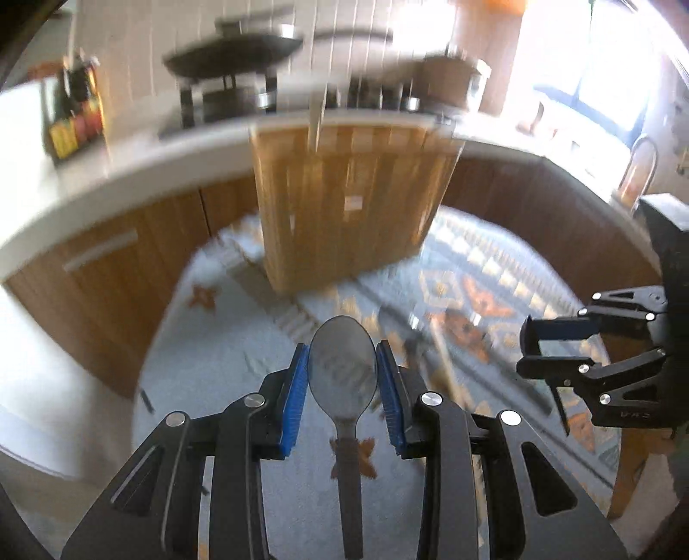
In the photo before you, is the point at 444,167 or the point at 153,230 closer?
the point at 444,167

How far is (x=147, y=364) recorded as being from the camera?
0.603 feet

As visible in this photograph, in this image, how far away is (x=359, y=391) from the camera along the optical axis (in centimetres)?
10.5

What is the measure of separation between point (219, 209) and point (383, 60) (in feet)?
3.040

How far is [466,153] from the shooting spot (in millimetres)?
483

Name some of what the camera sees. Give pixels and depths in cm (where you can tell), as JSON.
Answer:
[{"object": "dark pan", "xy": [233, 52]}, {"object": "wooden utensil organizer", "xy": [349, 190], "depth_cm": 19.2}, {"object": "white kitchen counter", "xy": [108, 181]}, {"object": "grey spoon", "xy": [343, 366], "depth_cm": 10.9}]

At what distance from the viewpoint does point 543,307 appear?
28.5 cm

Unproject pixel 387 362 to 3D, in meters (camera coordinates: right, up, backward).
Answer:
(0.016, -0.029, -0.097)

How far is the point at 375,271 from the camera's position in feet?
0.943

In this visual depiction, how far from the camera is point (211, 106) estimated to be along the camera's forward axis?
39.3 cm

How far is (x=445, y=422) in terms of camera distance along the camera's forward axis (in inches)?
2.43

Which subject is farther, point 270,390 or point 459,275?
point 459,275

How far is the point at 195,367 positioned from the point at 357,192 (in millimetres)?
197

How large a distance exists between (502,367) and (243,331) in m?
0.253

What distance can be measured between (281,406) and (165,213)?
32.4 centimetres

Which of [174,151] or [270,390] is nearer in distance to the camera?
[270,390]

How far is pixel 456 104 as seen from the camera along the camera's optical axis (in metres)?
0.772

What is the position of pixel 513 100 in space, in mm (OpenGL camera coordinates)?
(882, 967, -915)
